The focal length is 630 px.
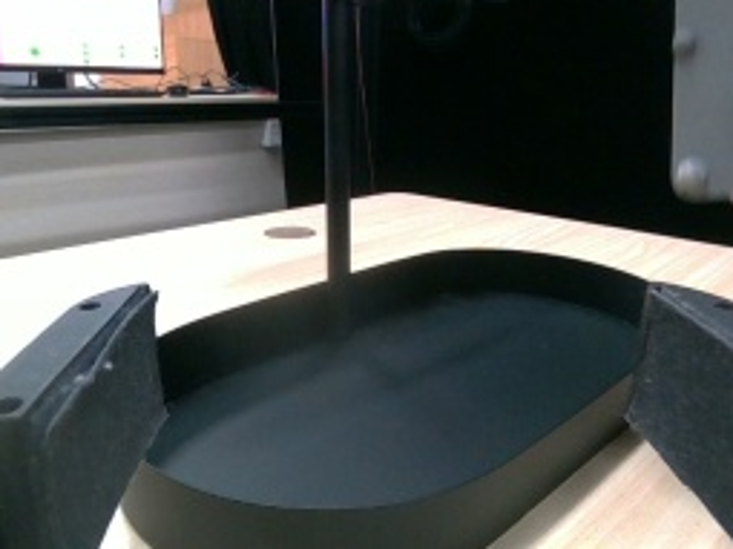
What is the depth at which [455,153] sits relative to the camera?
1.161 m

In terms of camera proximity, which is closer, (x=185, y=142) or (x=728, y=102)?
(x=728, y=102)

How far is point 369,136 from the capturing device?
4.455ft

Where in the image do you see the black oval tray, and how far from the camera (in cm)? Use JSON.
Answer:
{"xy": [372, 510], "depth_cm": 16.0}

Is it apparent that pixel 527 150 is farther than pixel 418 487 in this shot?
Yes

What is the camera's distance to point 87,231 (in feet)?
4.635

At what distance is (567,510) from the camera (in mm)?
209

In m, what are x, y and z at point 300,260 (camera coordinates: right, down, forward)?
(-0.053, -0.011, 0.492)

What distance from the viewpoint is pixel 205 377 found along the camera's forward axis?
0.279 meters

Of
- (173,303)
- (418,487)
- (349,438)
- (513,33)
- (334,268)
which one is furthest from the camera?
(513,33)

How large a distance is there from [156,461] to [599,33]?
892 millimetres

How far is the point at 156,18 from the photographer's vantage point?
67.61 inches

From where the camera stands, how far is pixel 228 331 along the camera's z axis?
284mm

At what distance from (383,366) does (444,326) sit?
0.206 feet

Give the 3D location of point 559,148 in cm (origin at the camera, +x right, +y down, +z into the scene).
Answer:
(29.6, -19.5, 98.1)

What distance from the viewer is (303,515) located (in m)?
0.159

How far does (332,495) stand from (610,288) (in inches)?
9.27

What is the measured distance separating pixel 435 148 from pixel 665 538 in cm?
105.1
